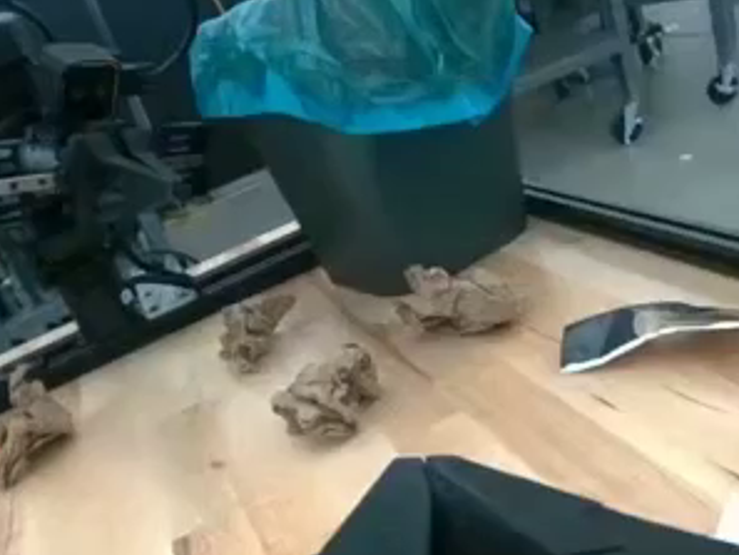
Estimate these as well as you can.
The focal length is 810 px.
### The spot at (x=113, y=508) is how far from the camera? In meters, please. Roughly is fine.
Roughly 0.48 meters

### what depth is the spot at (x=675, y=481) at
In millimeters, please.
Roughly 344 millimeters

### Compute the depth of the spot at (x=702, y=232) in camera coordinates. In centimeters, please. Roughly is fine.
Roughly 52 centimeters

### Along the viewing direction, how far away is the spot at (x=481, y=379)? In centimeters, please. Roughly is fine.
Roughly 48 centimeters

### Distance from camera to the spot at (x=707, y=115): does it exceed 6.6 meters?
Nope

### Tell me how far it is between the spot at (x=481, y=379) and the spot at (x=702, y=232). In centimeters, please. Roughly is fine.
Roughly 18 centimeters

